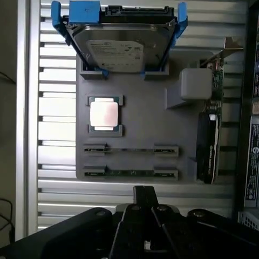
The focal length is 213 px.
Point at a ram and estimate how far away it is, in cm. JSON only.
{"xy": [131, 173], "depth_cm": 34.1}
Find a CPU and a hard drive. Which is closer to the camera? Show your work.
CPU: pixel (105, 113), depth ≈ 32.4 cm
Hard drive: pixel (117, 51), depth ≈ 24.0 cm
Depths: 24.0 < 32.4
Closer: hard drive
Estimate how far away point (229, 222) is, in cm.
9.4
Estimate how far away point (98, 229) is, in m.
0.096
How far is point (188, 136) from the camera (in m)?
0.335
